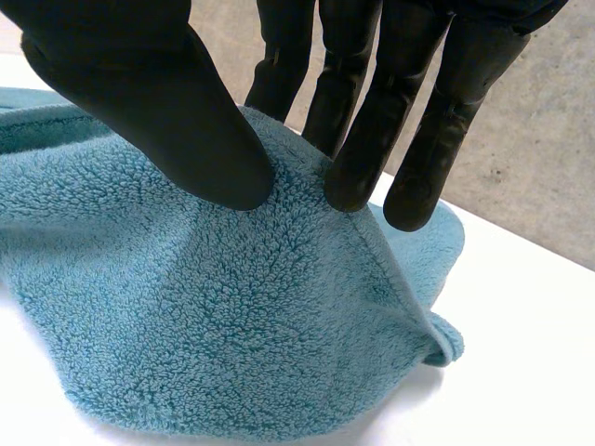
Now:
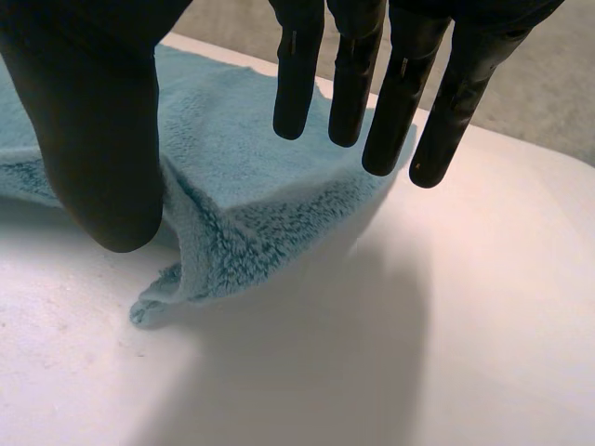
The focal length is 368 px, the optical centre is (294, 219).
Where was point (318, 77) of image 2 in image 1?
[466, 211]
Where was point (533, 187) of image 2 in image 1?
out of view
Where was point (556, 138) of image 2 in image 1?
out of view
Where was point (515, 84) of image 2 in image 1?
out of view
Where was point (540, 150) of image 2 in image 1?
out of view
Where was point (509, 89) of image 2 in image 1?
out of view
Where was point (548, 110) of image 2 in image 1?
out of view
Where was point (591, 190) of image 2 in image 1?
out of view
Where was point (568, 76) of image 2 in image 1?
out of view
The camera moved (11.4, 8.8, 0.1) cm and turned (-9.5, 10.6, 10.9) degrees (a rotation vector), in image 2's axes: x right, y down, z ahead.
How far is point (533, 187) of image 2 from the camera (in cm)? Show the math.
Match in image 1: out of view, so can't triangulate
Depth by eye: about 45.8 cm
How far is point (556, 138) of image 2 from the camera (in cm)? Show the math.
Match in image 1: out of view, so can't triangulate
Depth by eye: about 57.5 cm
